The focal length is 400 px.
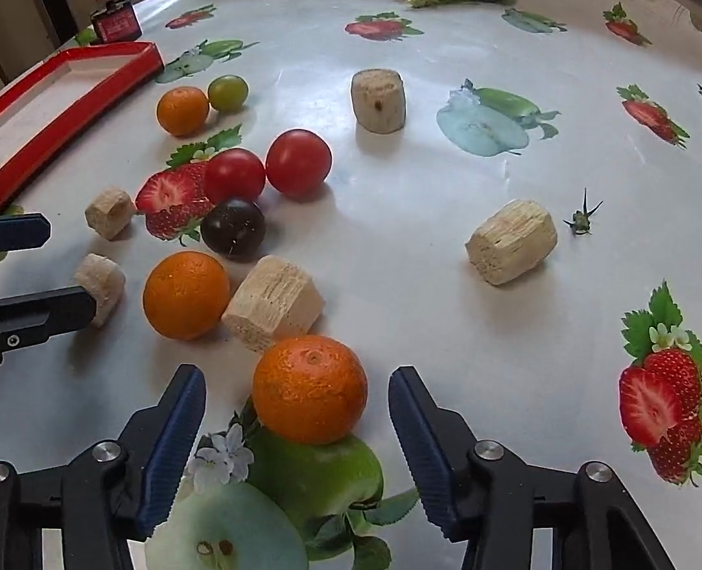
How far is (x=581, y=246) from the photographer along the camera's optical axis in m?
0.17

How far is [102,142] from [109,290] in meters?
0.16

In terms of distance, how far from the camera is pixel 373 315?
0.16 metres

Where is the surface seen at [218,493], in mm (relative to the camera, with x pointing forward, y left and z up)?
(120, 44, -74)

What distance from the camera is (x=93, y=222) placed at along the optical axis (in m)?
0.18

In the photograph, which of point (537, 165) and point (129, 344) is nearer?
point (129, 344)

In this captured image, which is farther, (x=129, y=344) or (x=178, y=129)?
(x=178, y=129)

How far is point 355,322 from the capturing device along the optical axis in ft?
0.52

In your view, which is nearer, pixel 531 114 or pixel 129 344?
pixel 129 344

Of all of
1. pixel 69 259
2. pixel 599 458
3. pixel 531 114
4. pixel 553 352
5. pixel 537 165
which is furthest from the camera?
pixel 531 114

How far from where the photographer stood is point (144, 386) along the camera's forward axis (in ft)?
0.47

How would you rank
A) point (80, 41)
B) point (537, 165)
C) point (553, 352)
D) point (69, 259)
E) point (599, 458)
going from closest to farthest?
1. point (599, 458)
2. point (553, 352)
3. point (69, 259)
4. point (537, 165)
5. point (80, 41)

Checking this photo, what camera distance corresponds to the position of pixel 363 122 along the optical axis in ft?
0.73

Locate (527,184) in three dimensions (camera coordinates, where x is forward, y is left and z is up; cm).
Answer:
(19.9, -9.8, 5.3)

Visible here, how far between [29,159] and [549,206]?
34.3 centimetres

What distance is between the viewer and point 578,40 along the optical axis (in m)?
0.33

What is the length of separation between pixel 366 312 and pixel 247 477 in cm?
7.8

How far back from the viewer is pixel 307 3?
1.273 ft

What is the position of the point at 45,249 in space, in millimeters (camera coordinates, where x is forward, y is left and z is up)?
(185, 179, 20)

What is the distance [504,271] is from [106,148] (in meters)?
0.27

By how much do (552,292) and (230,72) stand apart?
285 mm

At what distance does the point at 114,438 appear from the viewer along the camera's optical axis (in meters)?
0.13

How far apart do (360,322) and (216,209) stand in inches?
3.07
